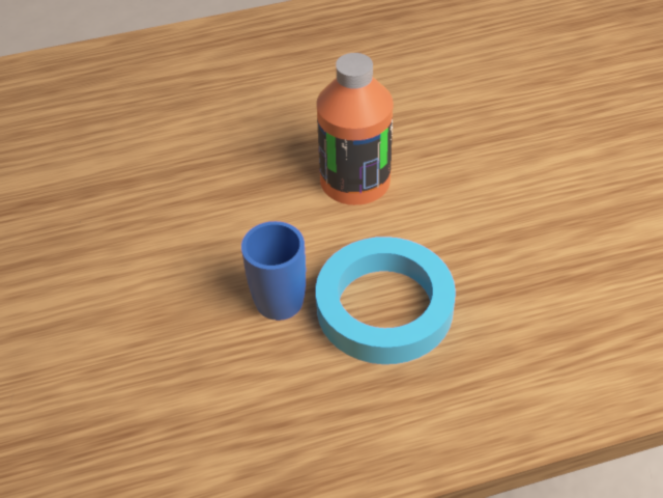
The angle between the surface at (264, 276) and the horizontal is 89 deg.
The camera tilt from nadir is 41 deg.
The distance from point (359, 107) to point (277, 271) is 160mm.
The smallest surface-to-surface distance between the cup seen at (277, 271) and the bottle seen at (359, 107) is 97mm.
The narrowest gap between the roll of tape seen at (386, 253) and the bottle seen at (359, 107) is 61mm.
